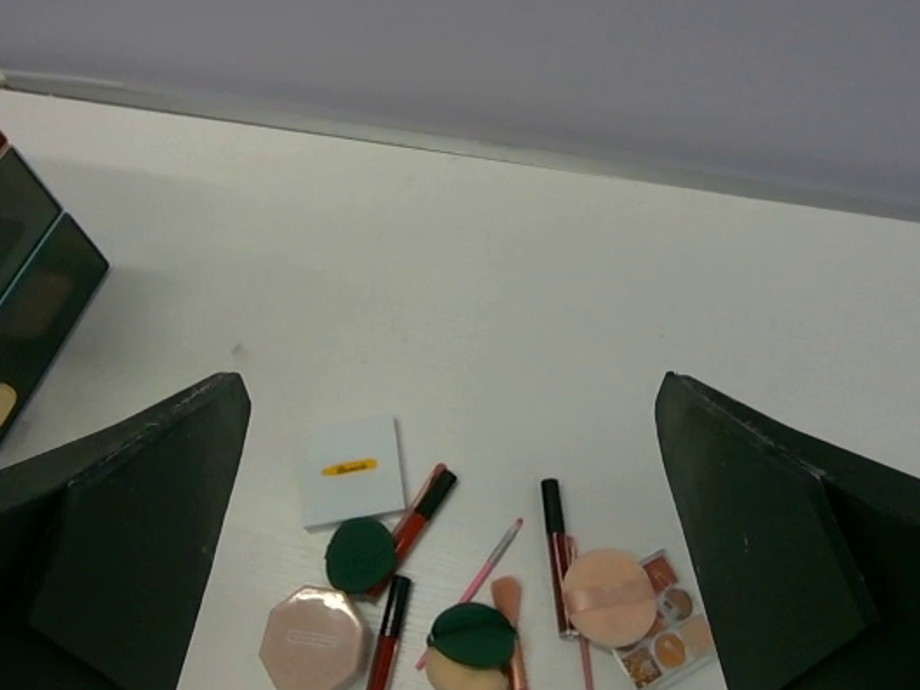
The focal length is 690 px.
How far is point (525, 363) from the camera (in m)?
0.56
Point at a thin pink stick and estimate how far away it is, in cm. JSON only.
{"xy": [509, 537], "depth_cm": 48.1}
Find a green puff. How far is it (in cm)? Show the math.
Position in the image: (474, 635)
Edges: (436, 622), (513, 648)
Size in the image = √((513 − 436)² + (648 − 622)²) = 81 px
Real size ≈ 5.0 cm
Distance = focal length × real size / size in the image = 690 × 5.0 / 81 = 42.6 cm
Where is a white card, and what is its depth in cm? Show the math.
Position in the image: (351, 473)
Edges: (302, 480), (400, 464)
Size in the image = √((400 − 302)² + (480 − 464)²) = 99 px
Real size ≈ 7.3 cm
Distance = focal length × real size / size in the image = 690 × 7.3 / 99 = 50.9 cm
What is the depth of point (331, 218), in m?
0.66
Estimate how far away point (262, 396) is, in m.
0.56
